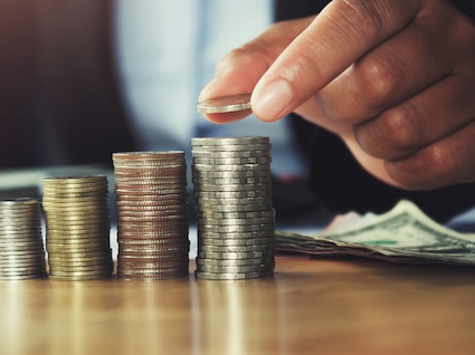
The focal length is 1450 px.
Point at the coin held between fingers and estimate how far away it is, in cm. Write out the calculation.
Location: (225, 104)
Endpoints: (197, 107), (249, 101)
Size in pixels = √((249 − 197)² + (107 − 101)²) = 52 px
Actual size ≈ 1.6 cm
Depth = focal length × actual size ÷ size in pixels = 1450 × 1.6 ÷ 52 = 44.6 cm
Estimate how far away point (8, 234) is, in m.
0.455
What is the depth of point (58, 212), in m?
0.447
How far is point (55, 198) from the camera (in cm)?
44.7
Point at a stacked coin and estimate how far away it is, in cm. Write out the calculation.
Location: (234, 208)
Endpoints: (229, 137), (237, 278)
Size in pixels = √((237 − 229)² + (278 − 137)²) = 141 px
Actual size ≈ 4.2 cm
Depth = focal length × actual size ÷ size in pixels = 1450 × 4.2 ÷ 141 = 43.2 cm
